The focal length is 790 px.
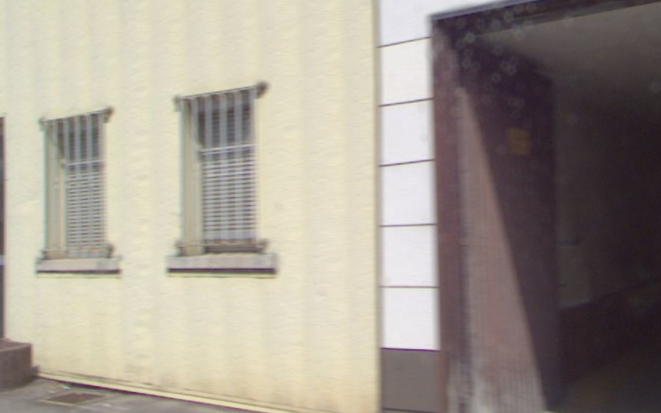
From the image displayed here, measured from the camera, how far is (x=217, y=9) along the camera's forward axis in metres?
5.53

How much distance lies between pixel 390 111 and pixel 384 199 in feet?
1.68

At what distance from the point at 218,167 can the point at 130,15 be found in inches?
53.2

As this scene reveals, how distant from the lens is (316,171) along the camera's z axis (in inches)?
199

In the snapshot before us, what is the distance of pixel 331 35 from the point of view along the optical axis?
5003 millimetres

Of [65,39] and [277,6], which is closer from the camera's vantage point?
[277,6]

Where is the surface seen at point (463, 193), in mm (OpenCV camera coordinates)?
(768, -73, 4506)

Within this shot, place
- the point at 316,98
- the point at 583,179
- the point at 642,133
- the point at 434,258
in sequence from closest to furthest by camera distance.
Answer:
1. the point at 434,258
2. the point at 316,98
3. the point at 583,179
4. the point at 642,133

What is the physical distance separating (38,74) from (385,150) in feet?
10.9

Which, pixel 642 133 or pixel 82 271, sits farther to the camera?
pixel 642 133

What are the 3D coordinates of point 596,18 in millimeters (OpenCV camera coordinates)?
(1438, -978, 4216)

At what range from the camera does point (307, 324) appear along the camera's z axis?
16.6ft

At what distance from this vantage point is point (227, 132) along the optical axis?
5.51m

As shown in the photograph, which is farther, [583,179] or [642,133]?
[642,133]

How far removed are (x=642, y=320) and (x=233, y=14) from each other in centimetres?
530

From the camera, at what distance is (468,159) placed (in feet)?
15.1

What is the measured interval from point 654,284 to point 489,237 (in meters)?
4.89

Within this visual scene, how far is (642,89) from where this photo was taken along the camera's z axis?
22.2 feet

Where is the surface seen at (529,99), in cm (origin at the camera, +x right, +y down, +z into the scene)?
(135, -70, 530)

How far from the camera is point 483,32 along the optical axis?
14.6 feet

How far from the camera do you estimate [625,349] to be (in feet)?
24.4

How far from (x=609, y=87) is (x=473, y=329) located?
3.17m

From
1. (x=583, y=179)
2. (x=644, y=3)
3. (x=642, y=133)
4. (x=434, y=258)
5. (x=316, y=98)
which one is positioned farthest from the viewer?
(x=642, y=133)
